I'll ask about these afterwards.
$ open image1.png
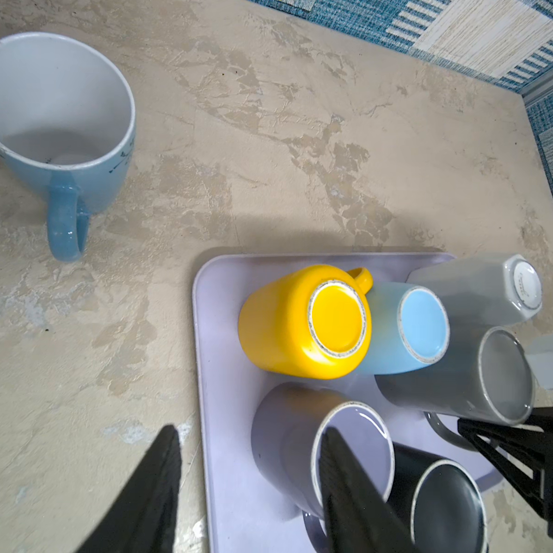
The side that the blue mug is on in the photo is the left.
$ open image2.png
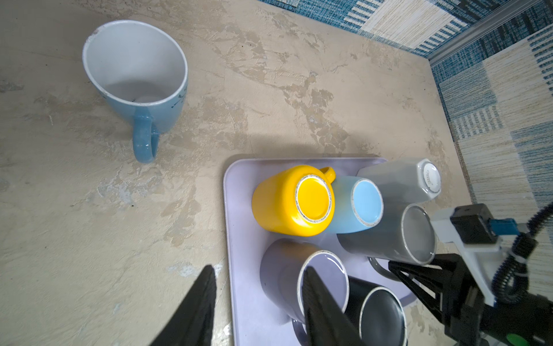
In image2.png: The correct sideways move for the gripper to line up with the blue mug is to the left.
